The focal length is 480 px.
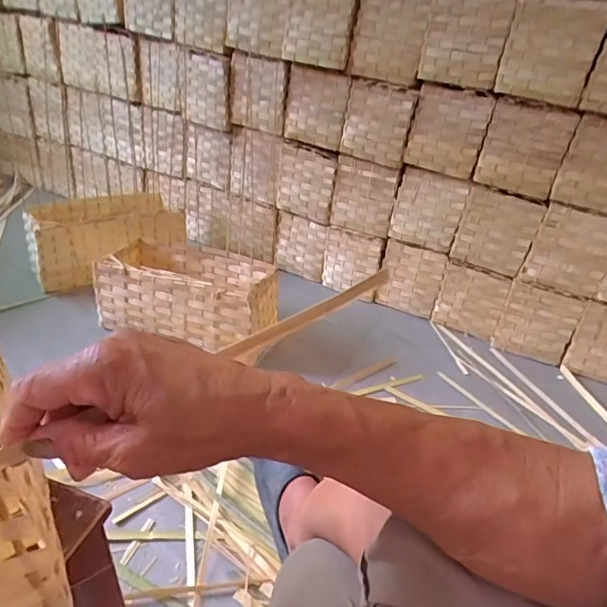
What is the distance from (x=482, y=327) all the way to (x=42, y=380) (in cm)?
129.4

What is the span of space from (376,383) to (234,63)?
3.631 ft

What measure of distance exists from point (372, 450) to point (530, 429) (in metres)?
1.017

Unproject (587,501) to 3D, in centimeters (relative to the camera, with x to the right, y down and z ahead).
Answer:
(14.1, 9.8, 23.8)

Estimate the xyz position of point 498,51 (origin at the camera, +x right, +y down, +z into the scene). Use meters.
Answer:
(0.433, -0.559, 1.064)

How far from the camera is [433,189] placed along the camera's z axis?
128.5 centimetres

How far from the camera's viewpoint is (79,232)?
4.486 ft

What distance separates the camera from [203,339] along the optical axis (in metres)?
1.181

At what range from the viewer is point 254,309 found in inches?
44.44

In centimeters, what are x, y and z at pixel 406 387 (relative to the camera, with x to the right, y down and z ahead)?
(25.2, 20.6, 117.5)

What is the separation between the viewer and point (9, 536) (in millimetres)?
266

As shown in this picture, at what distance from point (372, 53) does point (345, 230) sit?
0.494 meters

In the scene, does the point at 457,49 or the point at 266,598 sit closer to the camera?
the point at 266,598

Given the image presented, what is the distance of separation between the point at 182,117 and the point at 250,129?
279mm

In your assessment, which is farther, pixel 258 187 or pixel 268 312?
pixel 258 187

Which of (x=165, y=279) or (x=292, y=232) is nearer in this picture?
(x=165, y=279)

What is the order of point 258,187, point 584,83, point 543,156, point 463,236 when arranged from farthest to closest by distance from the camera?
point 258,187 > point 463,236 > point 543,156 > point 584,83

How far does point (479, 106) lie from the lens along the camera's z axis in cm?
113.1

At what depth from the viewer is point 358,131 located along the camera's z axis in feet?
4.475

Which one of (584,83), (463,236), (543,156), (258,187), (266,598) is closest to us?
(266,598)

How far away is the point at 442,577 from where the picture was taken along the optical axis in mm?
251

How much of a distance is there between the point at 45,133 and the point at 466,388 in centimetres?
191.0

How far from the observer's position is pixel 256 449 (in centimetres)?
24.0
